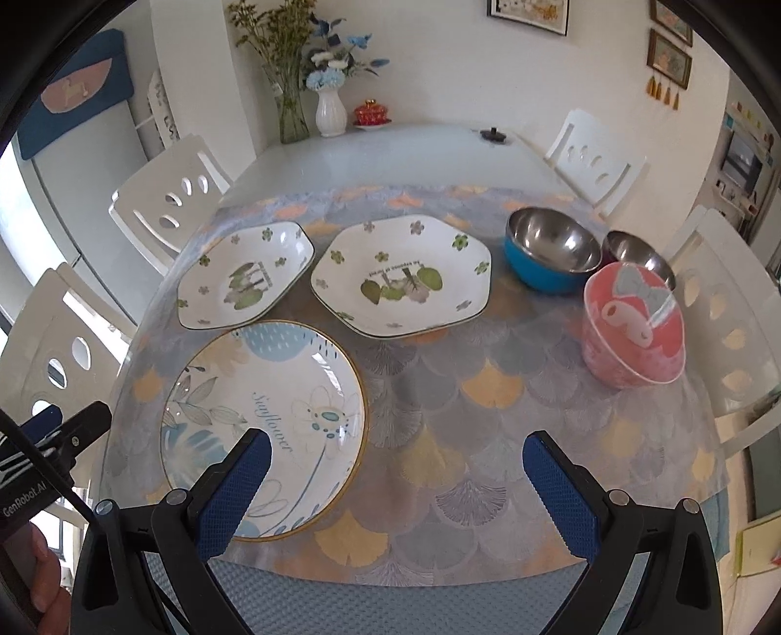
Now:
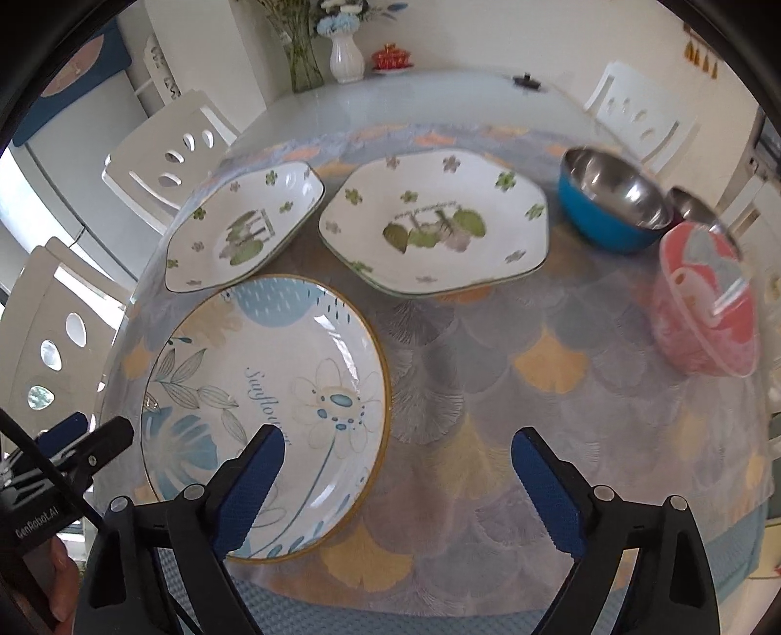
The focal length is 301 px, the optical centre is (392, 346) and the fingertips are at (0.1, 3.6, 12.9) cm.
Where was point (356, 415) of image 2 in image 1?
[342, 426]
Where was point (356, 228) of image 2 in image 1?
[339, 284]
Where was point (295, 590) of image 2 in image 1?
[294, 569]
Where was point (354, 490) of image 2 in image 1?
[340, 482]
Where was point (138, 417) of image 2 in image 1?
[155, 431]
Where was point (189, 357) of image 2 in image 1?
[202, 383]
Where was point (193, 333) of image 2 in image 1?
[207, 364]
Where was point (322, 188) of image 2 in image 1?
[313, 249]
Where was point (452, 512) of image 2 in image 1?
[417, 499]
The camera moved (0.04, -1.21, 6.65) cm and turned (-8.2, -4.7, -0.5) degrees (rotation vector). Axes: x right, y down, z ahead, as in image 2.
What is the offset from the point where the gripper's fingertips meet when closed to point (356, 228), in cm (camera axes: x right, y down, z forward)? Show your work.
In image 1: (339, 284)
Lens distortion: too large to triangulate
Depth by eye: about 25.2 cm
Right of the camera: about -3.3 cm
Down from the camera: about -10.4 cm
From the fingertips = (right, down, depth) - fingertips = (-3.3, -10.4, 25.2) - (0.1, 3.6, 12.9) = (-3.4, -14.0, 12.3) cm
Would closing now pinch that exact spot? no
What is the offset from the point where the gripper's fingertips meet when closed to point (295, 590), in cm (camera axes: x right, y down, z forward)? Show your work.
In image 1: (294, 569)
Lens distortion: too large to triangulate
Depth by eye: about 14.0 cm
Right of the camera: about -6.3 cm
Down from the camera: about 15.9 cm
From the fingertips = (right, down, depth) - fingertips = (-6.3, 15.9, 14.0) - (0.1, 3.6, 12.9) = (-6.4, 12.3, 1.1) cm
Would closing now pinch that exact spot? no
